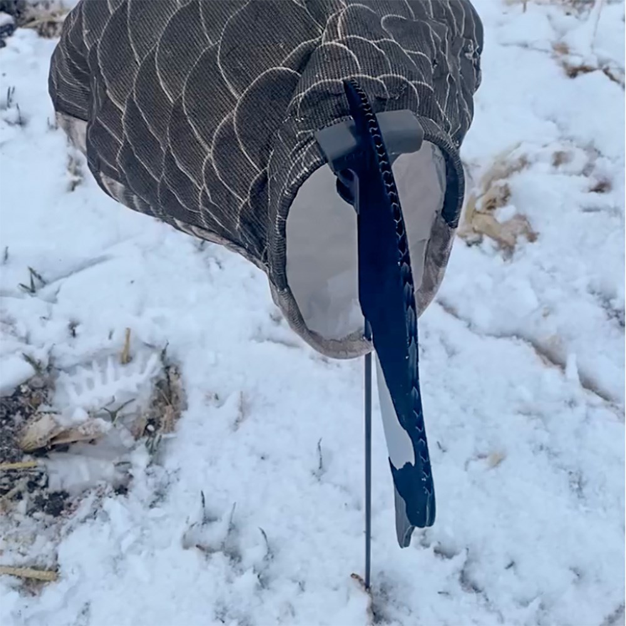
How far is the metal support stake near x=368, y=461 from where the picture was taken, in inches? 33.9
